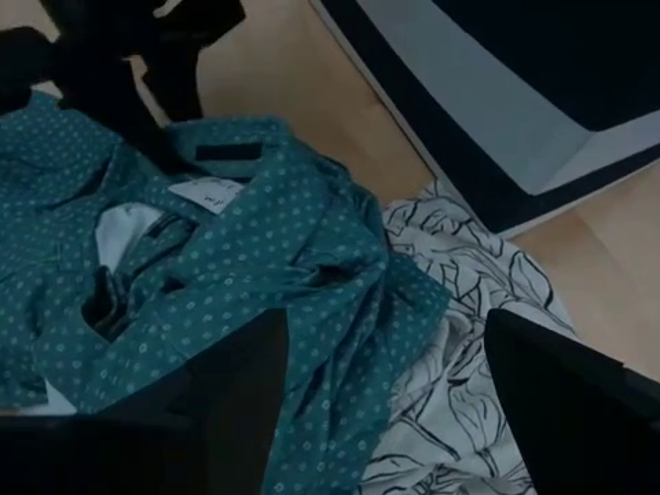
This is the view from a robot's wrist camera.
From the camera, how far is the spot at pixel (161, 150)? 30.0 centimeters.
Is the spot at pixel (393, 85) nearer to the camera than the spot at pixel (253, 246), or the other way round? The spot at pixel (253, 246).
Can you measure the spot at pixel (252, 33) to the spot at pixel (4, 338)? 32.7 centimeters.
